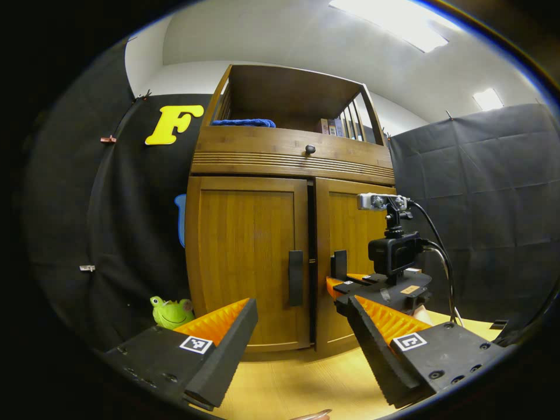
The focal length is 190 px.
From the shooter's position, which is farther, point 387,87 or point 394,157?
point 387,87

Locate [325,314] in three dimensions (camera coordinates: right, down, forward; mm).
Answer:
(107, 295, 385)

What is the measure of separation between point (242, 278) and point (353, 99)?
0.987 meters

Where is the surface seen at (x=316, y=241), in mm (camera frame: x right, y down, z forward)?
(82, 83, 414)

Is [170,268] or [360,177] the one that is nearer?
[360,177]

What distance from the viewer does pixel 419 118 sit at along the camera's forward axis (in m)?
2.046

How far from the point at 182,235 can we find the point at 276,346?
657 mm

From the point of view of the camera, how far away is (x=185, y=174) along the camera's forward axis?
32.47 inches

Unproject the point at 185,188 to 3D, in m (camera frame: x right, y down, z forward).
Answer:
(-0.459, -0.116, 0.815)

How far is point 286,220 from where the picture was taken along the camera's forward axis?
1.406ft

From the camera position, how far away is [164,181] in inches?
30.97

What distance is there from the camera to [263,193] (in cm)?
42.7

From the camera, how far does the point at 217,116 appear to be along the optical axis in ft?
1.900

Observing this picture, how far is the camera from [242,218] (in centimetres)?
41.2

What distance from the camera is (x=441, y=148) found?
2.869 feet

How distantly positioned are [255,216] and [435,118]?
11.576ft

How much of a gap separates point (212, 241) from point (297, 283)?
0.713 feet

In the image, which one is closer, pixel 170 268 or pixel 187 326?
pixel 187 326

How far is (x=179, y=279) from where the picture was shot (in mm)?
742

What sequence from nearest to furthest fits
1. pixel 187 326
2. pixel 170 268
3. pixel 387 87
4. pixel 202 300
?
1. pixel 187 326
2. pixel 202 300
3. pixel 170 268
4. pixel 387 87

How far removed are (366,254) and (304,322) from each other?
0.875ft

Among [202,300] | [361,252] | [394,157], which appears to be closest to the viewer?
[202,300]

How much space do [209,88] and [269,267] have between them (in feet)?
4.817
